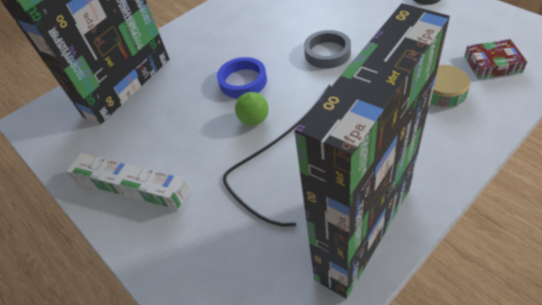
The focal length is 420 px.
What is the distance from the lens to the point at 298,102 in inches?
31.67

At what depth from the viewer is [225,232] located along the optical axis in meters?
0.646

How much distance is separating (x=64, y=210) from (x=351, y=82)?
1.844 ft

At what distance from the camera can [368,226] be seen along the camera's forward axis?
0.483 metres

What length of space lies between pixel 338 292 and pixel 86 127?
576 mm

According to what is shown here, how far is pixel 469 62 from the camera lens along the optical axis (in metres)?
0.803

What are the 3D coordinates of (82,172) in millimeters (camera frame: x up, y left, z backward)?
(-33, 308, -713)

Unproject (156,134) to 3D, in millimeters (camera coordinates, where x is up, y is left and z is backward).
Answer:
(33, 212, -798)

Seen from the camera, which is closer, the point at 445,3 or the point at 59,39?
the point at 59,39

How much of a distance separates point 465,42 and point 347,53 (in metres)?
0.253

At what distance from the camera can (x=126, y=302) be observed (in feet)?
4.662

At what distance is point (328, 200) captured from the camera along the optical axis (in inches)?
15.24

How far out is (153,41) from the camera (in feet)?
2.879

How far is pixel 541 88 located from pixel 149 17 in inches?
29.94

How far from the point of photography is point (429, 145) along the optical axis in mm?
698

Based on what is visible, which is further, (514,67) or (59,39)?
(514,67)

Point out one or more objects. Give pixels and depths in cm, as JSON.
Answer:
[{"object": "can", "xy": [449, 87], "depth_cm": 73.0}, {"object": "box", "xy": [129, 181], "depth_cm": 68.7}]

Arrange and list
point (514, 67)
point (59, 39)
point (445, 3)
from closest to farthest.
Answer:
point (59, 39), point (514, 67), point (445, 3)
